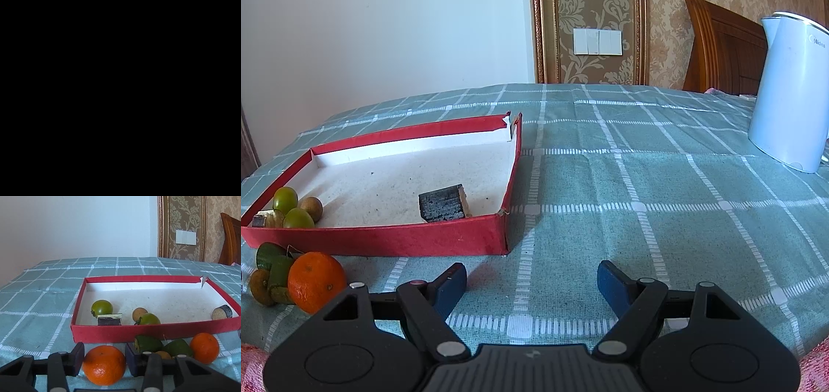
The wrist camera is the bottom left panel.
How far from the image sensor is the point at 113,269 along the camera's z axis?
54.8 centimetres

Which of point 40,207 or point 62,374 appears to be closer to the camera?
point 62,374

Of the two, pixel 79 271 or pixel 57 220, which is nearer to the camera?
pixel 79 271

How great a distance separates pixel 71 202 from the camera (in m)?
0.757

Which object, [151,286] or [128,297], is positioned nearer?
[128,297]

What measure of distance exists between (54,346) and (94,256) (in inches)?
30.31

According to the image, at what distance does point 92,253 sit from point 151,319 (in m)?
0.767

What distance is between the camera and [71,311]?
0.302m

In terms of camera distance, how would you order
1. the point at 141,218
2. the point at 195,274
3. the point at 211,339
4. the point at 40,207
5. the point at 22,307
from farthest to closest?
the point at 141,218 > the point at 40,207 > the point at 195,274 > the point at 22,307 > the point at 211,339

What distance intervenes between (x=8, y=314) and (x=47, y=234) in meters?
0.659

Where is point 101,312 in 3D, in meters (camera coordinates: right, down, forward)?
(-0.031, 0.029, 0.254)

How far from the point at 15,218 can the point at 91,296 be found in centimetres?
76.8

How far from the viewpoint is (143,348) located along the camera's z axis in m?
0.182

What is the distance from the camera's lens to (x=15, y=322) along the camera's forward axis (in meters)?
0.256

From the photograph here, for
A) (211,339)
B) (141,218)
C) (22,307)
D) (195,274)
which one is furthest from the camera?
(141,218)

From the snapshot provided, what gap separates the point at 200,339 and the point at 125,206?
885 mm

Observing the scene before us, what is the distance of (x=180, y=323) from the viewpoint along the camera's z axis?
208 mm

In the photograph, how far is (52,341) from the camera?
0.721ft

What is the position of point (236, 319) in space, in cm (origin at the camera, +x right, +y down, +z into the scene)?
(20.6, 3.8, 22.3)

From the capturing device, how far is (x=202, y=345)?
172 mm

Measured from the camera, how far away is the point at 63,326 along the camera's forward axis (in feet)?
0.842

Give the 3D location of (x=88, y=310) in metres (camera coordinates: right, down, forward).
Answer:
(-0.060, 0.030, 0.295)

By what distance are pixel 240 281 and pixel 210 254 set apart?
2.336 ft
